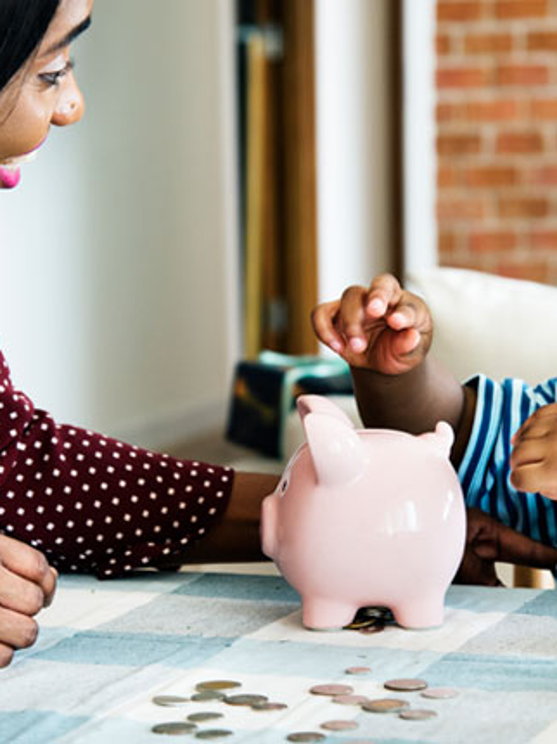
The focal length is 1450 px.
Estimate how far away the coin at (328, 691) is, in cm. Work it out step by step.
Edges: (309, 690), (353, 691)
Physical size: about 2.5 cm
Size in pixels = sqrt((353 - 309)^2 + (691 - 690)^2) = 44 px
Depth = focal length * physical size / size in pixels = 1450 * 2.5 / 44 = 82.4 cm
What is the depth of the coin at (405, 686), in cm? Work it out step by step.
Edges: (383, 685), (427, 685)
Physical size: about 2.4 cm
Size in pixels = 427 - 383 = 44 px
Depth = focal length * physical size / size in pixels = 1450 * 2.4 / 44 = 79.1 cm
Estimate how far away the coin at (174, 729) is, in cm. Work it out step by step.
Edges: (151, 729), (197, 728)
Physical size: about 2.4 cm
Size in pixels = sqrt((197 - 151)^2 + (729 - 728)^2) = 46 px
Depth = focal length * physical size / size in pixels = 1450 * 2.4 / 46 = 75.7 cm
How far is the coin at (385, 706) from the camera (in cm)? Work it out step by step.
Edges: (361, 705), (408, 705)
Physical size: about 2.5 cm
Size in pixels = 408 - 361 = 47 px
Depth = focal length * physical size / size in pixels = 1450 * 2.5 / 47 = 77.1 cm
